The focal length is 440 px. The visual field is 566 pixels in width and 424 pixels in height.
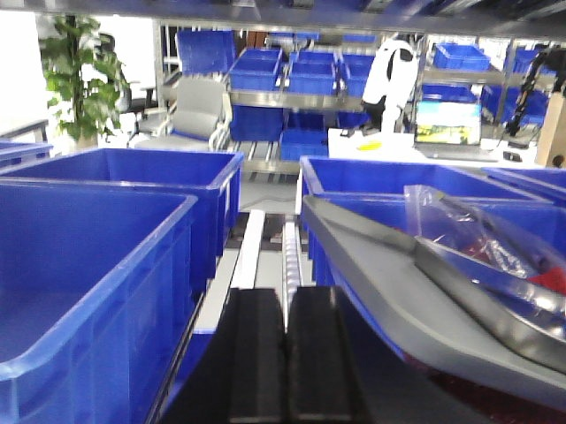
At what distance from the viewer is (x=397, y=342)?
26.9 centimetres

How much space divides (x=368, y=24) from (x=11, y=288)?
2.575 feet

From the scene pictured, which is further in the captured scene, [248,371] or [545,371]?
[545,371]

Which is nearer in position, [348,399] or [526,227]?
[348,399]

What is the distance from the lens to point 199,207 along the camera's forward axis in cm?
59.4

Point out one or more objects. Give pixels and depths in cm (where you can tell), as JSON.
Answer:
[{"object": "plastic bag", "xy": [477, 235]}, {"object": "grey tray", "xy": [398, 292]}, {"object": "roller track", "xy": [291, 251], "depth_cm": 84.1}]

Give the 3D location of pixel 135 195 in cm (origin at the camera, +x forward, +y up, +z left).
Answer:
(59.3, 0.5, 20.0)

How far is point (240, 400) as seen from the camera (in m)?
0.078

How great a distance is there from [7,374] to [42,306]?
42.6cm

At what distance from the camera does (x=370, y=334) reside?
98 mm

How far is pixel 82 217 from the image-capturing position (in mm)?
608

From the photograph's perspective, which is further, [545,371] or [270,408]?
[545,371]

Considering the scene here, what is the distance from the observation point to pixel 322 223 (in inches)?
18.25

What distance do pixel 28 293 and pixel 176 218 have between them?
0.299 metres

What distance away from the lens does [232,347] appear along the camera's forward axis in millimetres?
95

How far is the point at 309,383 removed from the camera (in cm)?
8.1

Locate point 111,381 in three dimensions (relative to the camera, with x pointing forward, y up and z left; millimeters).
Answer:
(345, -142, 134)

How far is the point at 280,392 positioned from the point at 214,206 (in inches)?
21.98
